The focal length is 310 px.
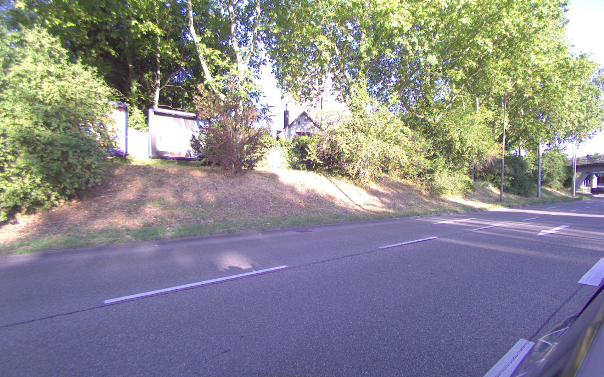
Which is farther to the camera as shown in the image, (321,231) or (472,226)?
(472,226)

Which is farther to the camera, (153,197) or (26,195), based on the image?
(153,197)

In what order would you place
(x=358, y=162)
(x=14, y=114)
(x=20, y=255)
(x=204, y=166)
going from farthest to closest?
(x=358, y=162), (x=204, y=166), (x=14, y=114), (x=20, y=255)

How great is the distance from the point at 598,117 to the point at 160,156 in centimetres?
6160

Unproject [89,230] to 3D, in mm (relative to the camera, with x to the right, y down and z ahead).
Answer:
(-5656, 1190, 8486)

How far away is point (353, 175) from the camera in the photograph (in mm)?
21599

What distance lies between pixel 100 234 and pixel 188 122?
13.1 m

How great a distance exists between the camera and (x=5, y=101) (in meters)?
7.78

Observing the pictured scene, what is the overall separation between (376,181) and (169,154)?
13894 millimetres

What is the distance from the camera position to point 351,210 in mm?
15723

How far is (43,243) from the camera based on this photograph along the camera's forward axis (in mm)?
7046

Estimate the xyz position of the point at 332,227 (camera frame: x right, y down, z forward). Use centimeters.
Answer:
(124, 151, 1134)

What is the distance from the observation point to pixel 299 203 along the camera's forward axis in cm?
1520

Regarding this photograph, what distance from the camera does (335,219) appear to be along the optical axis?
12.8 metres

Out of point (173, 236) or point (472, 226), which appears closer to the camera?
point (173, 236)

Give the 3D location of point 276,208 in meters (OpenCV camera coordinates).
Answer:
(-0.96, 1.00, 13.89)

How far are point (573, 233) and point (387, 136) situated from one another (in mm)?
11429

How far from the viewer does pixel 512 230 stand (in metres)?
11.0

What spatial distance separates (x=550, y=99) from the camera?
38.3 meters

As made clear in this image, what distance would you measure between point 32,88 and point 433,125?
27.9 meters

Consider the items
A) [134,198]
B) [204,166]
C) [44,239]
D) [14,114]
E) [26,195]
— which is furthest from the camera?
[204,166]

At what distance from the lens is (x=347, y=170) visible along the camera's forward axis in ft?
71.2

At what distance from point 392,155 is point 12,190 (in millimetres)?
16410
